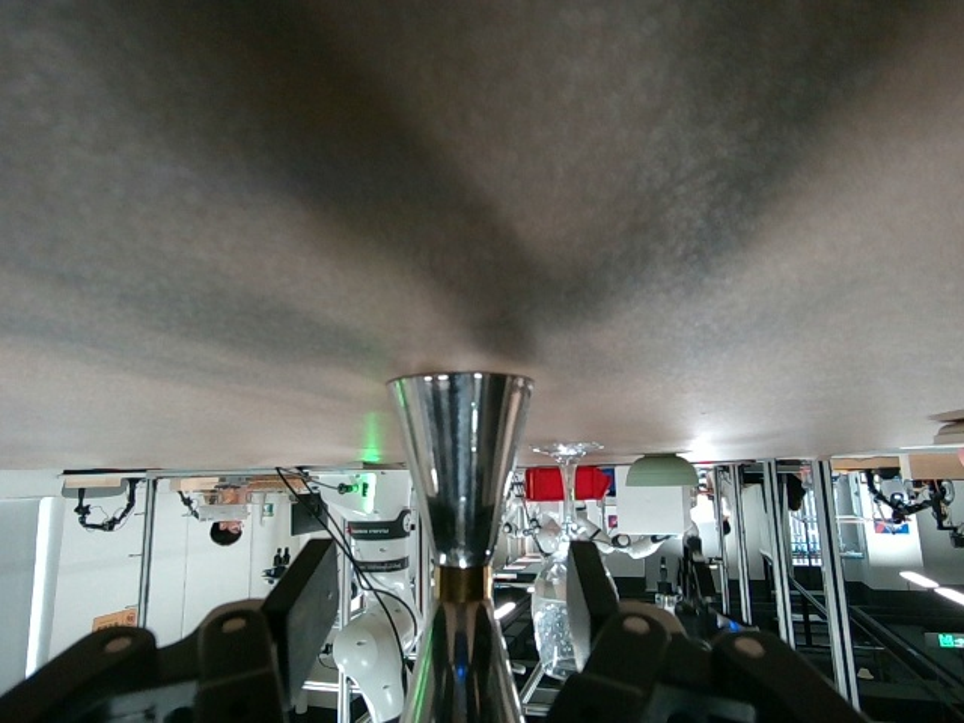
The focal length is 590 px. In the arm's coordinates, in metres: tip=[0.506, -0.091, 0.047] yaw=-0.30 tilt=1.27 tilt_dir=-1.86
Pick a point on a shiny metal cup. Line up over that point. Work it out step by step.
Shiny metal cup: pixel (463, 417)
Going straight down, the gripper lands at: (445, 428)
Error right in the image ≈ 0.007 m
Error up in the image ≈ 0.025 m
Image right, in the arm's axes = (cos(yaw), sin(yaw)) = (cos(-0.30), sin(-0.30)) = (0.955, -0.296)
Image up, in the arm's axes = (-sin(yaw), cos(yaw)) = (0.296, 0.955)
Move = error right × image right + error up × image up = 0.007 × (0.955, -0.296) + 0.025 × (0.296, 0.955) = (0.014, 0.022) m
Target = tip + move = (0.506, -0.091) + (0.014, 0.022) = (0.520, -0.069) m
Length of the move = √(0.014² + 0.022²) = 0.026 m
Lined up before moving (within 0.02 m)? 0.026 ≥ 0.02, so no
